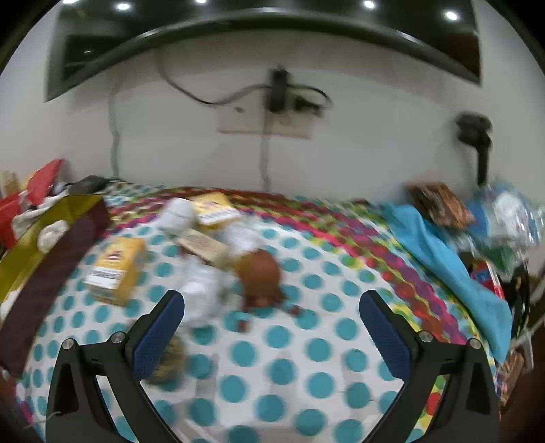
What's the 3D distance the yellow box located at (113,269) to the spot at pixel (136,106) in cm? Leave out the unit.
36.9
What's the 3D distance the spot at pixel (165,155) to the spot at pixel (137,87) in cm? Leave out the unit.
18.0
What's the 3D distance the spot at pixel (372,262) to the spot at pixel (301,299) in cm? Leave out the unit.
11.8
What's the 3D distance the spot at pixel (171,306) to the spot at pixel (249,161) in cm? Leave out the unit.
33.9
